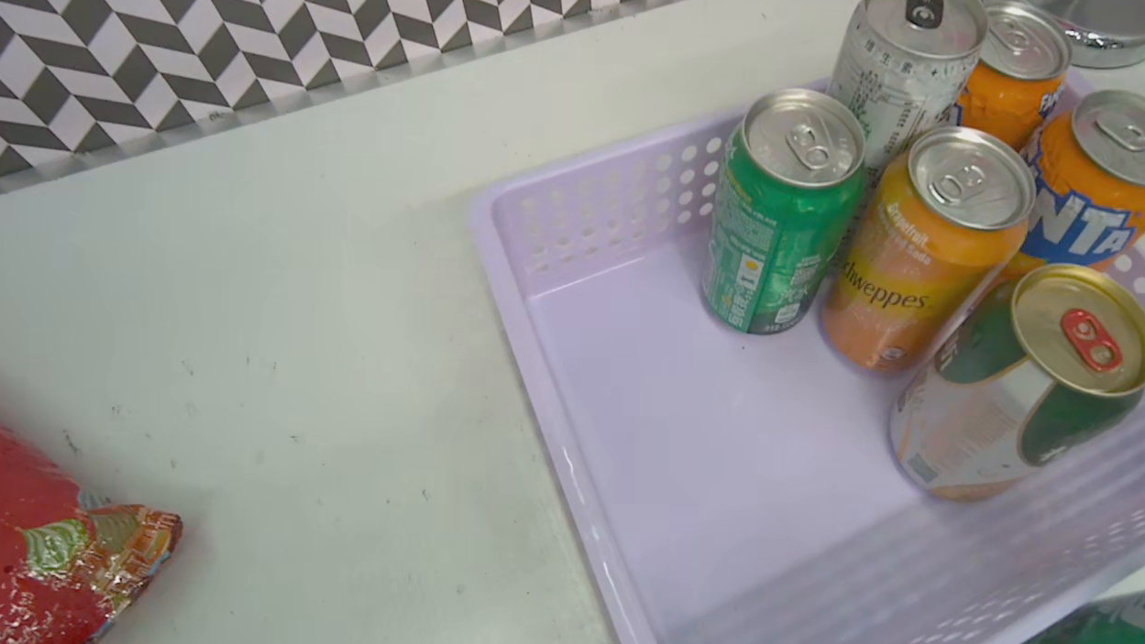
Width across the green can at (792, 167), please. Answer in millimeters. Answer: About 62mm across.
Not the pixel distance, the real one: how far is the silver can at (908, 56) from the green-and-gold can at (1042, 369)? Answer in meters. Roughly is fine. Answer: I'd say 0.13m.
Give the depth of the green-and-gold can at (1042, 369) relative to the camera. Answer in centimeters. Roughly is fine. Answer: I'd say 23cm.
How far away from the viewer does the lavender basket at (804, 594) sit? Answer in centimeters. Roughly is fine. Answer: Close to 30cm.
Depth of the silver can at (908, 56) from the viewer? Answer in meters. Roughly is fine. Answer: About 0.26m.
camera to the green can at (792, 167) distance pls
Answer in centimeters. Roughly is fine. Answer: 27cm or so.
